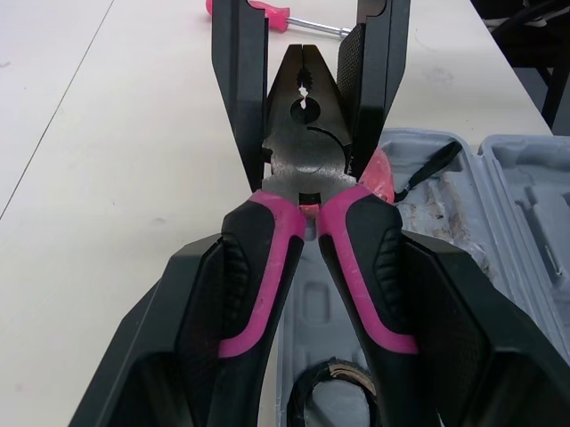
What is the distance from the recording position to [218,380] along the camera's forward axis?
0.07m

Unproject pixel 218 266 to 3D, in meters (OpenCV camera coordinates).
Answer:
(-0.013, 0.011, 0.073)

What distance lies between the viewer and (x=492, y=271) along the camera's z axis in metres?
0.18

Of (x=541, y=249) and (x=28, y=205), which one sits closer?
(x=541, y=249)

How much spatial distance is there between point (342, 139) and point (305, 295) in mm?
111

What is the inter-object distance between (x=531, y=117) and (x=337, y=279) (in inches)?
11.74

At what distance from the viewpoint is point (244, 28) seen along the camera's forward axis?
94 millimetres

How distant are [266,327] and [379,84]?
2.87 inches

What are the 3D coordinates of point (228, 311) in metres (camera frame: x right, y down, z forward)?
(-0.011, 0.020, 0.073)

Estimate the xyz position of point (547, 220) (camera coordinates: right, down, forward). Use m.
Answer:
(0.156, 0.003, 0.198)

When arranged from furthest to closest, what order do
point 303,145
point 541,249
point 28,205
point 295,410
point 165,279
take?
point 28,205 → point 541,249 → point 295,410 → point 303,145 → point 165,279

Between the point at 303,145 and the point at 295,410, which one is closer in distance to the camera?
the point at 303,145

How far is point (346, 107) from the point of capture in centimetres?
10.6

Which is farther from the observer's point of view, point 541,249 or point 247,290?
point 541,249

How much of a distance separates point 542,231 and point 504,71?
0.20 meters

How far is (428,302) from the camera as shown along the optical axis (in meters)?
0.07

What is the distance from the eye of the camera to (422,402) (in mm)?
64

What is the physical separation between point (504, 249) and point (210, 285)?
0.604 ft

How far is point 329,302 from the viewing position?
19.1 cm

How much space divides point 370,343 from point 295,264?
23mm

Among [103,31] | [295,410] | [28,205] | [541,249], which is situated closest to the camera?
[295,410]

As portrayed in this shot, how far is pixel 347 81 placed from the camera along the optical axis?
11.1 cm

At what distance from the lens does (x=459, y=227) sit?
202mm
